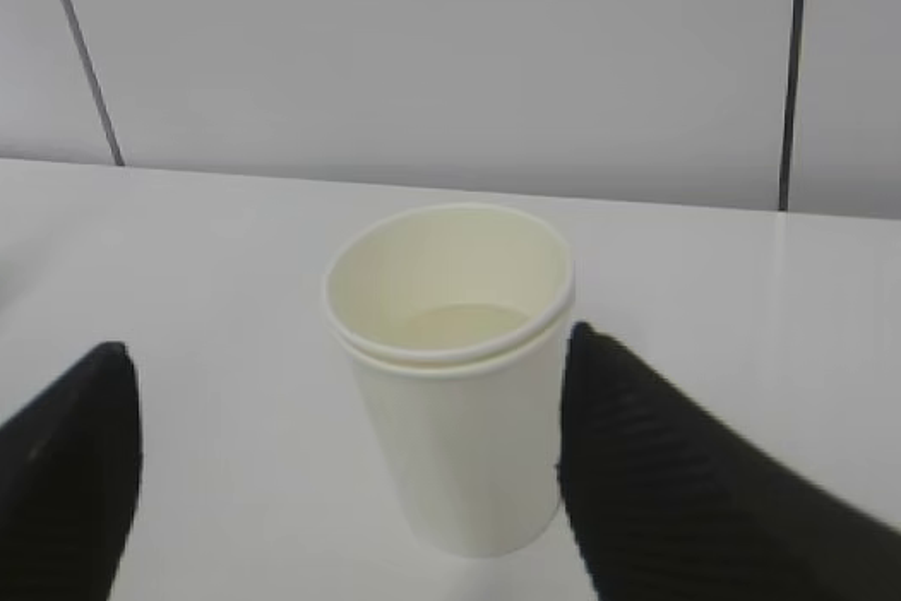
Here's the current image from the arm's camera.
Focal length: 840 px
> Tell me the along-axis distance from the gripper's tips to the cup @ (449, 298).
About 5.7 inches, forward only.
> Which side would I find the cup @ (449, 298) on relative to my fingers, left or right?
Right, judging by the image.
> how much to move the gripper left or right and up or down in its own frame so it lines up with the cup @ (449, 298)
Move 1.4 inches right and 2.7 inches down.
